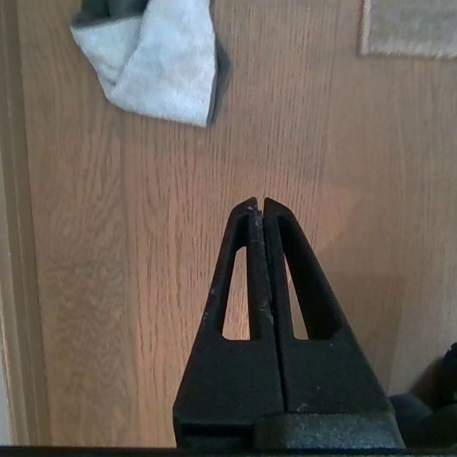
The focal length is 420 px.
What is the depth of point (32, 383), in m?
0.567
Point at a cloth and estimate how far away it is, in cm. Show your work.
Pixel: (158, 59)
Edges: (90, 63), (218, 63)
Size in pixels = 218 - 90 = 128 px
True size ≈ 14.4 cm
Distance from the camera = focal length × true size / size in pixels = 420 × 14.4 / 128 = 47.2 cm
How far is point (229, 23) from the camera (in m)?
0.480
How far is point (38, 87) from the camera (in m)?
0.498
